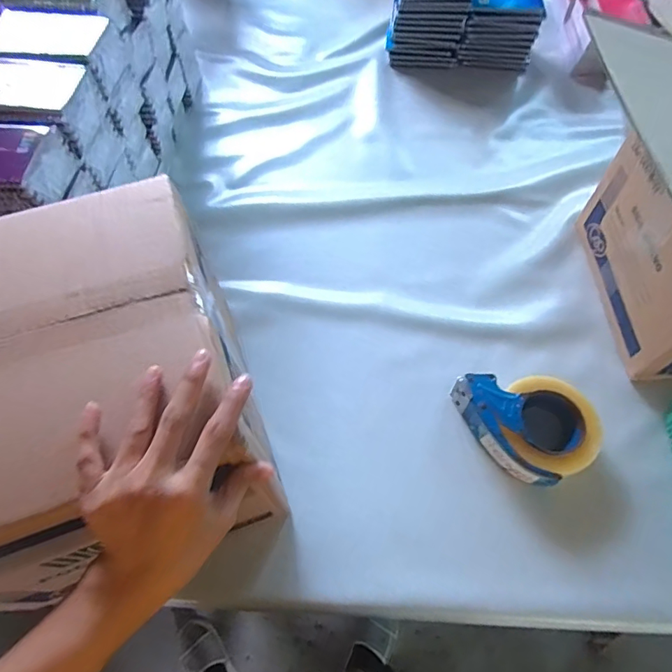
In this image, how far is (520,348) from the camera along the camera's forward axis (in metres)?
0.704

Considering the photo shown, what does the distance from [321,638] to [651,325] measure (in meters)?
1.189

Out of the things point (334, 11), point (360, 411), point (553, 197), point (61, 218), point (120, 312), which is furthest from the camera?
point (334, 11)

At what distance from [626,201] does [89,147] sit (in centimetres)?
70.0

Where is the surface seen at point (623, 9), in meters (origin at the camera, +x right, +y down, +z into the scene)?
(0.579, -0.658, 0.963)

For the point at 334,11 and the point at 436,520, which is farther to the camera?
the point at 334,11

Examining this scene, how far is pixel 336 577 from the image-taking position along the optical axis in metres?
0.568

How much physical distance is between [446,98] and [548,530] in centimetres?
84.4

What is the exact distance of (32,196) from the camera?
0.479 m

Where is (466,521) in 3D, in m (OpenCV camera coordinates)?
(0.159, 0.227, 0.585)

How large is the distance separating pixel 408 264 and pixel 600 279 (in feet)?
0.971

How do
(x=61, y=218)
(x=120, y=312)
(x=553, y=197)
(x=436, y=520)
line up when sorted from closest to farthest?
1. (x=120, y=312)
2. (x=61, y=218)
3. (x=436, y=520)
4. (x=553, y=197)

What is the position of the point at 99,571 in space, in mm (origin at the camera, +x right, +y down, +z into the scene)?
(-149, 148, 301)

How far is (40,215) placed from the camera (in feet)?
1.396

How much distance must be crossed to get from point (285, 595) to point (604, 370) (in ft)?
1.720

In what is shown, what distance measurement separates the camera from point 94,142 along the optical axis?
595 mm

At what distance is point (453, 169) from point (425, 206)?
4.13 inches

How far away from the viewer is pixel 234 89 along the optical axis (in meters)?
1.020

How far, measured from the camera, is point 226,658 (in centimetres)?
127.8

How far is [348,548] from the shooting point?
580mm

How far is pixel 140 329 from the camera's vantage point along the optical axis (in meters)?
0.359

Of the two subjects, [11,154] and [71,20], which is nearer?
[11,154]

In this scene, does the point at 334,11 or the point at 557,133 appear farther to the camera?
the point at 334,11
